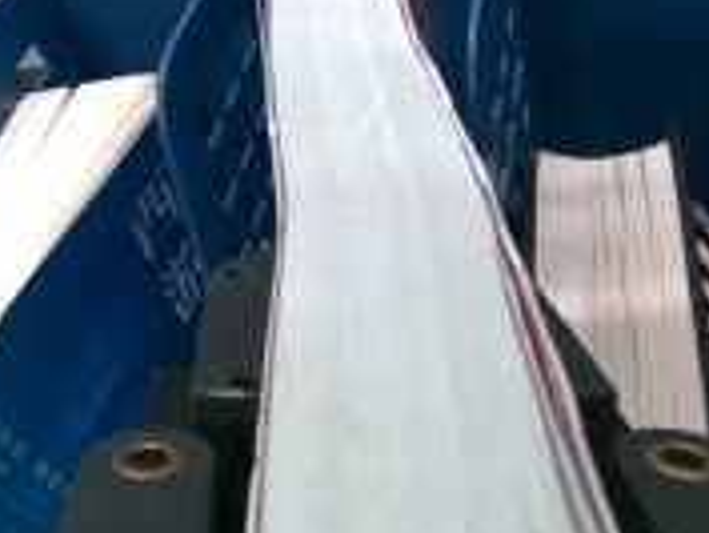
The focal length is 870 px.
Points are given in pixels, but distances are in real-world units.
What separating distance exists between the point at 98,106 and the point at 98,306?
0.067m

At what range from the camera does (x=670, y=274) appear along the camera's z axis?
0.722 ft

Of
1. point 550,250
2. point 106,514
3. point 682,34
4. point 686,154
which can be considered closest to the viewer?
point 106,514

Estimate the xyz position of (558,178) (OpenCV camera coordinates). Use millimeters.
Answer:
(57, -25, 252)

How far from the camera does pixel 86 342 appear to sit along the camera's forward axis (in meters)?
0.257

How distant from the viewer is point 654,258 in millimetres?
225

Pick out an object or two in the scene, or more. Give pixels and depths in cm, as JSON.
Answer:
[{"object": "blue book", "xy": [18, 326], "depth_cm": 22.9}, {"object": "pale book", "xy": [622, 254], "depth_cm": 22.9}]

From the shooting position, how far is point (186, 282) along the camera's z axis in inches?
11.97

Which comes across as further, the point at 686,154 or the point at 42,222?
the point at 686,154

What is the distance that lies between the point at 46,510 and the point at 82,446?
0.023m

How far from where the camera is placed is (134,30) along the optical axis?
1.019 ft

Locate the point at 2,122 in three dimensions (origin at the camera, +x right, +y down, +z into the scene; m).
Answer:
(-0.119, -0.049, 0.284)

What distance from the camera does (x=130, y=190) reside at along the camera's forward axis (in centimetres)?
26.4

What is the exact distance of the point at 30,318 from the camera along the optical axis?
0.233 m

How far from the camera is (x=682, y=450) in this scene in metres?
0.077

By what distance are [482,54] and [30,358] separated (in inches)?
5.68

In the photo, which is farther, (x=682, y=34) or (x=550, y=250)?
(x=682, y=34)

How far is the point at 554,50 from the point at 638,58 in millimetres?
26
